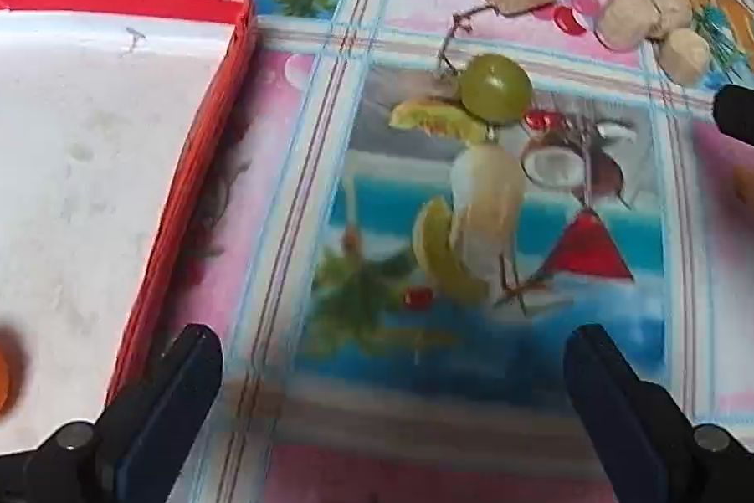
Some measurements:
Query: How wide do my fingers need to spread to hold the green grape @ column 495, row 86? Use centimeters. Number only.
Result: 2.8
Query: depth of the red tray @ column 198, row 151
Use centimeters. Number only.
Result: 15.0
